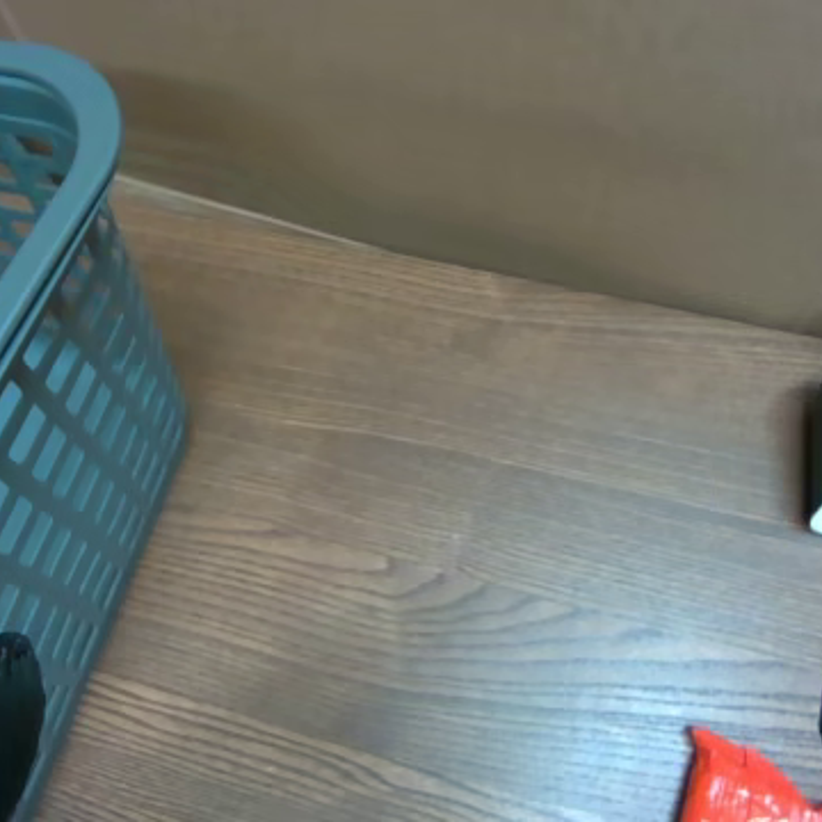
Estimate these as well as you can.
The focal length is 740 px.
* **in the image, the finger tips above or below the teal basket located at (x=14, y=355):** below
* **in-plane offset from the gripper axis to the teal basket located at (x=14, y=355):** 16 cm to the left, 3 cm down
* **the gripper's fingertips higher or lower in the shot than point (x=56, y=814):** higher
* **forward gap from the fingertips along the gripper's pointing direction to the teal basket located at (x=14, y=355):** 20 cm
